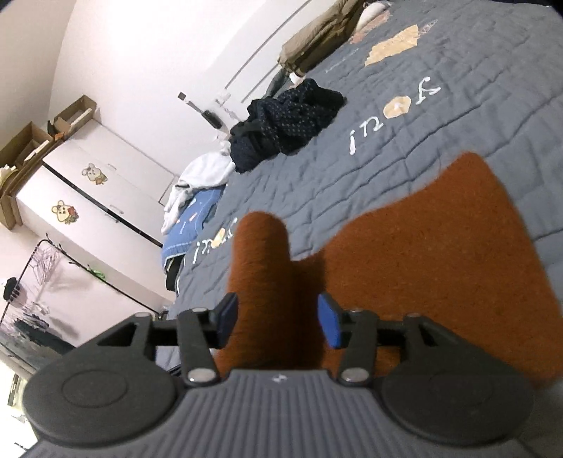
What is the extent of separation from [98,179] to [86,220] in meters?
0.394

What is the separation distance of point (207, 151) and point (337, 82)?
168.7cm

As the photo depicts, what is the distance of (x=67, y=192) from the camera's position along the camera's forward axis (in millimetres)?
1590

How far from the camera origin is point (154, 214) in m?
2.105

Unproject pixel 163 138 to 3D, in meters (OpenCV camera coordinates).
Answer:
(-1.046, -0.901, 2.104)

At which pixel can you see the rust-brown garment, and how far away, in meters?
(440, 247), 0.167 meters

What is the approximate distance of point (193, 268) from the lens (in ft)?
2.439

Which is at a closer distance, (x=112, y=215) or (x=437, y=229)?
(x=437, y=229)

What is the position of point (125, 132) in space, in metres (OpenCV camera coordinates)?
(-1.478, -1.010, 2.064)

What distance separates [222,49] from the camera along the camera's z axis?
4.672 ft

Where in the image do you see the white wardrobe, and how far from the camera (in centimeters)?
(92, 183), 175.9 centimeters

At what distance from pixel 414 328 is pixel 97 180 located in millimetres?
2395

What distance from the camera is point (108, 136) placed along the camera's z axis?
6.636 ft

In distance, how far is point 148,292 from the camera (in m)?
1.893

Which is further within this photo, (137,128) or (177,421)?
(137,128)

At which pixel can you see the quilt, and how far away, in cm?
(440,116), 27.5 cm

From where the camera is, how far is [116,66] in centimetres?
153.0

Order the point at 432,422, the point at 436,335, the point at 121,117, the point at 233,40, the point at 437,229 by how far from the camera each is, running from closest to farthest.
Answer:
the point at 432,422, the point at 436,335, the point at 437,229, the point at 233,40, the point at 121,117

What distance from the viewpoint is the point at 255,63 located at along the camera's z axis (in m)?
1.432

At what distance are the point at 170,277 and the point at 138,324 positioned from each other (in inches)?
47.17
